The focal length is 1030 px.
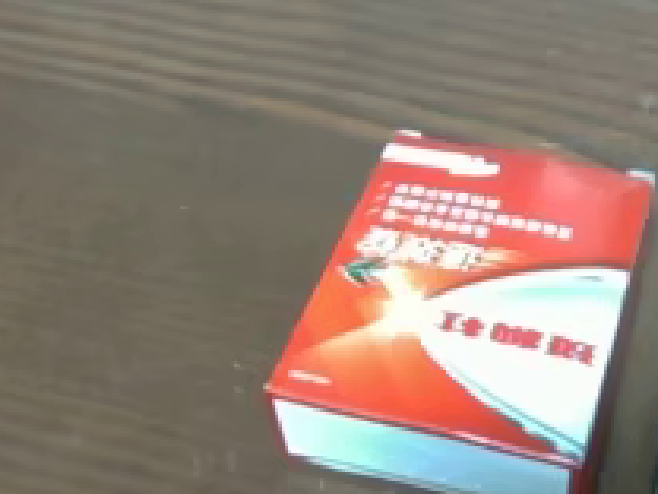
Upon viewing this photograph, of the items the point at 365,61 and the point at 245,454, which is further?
the point at 365,61

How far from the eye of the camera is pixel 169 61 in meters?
0.36

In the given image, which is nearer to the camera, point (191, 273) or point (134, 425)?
point (134, 425)

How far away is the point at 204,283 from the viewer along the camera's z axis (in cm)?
29.1

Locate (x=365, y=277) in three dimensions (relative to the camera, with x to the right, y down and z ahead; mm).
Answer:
(9, 7, 244)

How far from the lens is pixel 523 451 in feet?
0.68

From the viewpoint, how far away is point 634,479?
23.0 cm

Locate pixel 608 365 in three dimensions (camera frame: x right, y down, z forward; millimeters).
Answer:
(62, 26, 222)

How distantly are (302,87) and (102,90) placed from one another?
62 millimetres

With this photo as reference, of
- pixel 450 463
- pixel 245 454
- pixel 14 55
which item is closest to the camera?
pixel 450 463

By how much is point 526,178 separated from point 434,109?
0.08 m

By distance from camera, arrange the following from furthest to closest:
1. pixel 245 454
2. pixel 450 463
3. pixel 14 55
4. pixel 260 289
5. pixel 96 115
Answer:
pixel 14 55 > pixel 96 115 > pixel 260 289 > pixel 245 454 > pixel 450 463

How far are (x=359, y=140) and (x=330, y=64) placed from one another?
1.54 inches

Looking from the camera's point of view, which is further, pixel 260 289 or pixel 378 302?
pixel 260 289

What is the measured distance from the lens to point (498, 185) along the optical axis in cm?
25.9

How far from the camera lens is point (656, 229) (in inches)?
11.21

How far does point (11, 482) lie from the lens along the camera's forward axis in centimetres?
25.4

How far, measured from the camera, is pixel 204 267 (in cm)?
29.4

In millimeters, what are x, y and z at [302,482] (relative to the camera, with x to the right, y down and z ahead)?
(-6, 55, 243)

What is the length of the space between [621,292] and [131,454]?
122 mm

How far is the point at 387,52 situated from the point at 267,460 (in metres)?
0.16

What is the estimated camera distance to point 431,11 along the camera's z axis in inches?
14.44
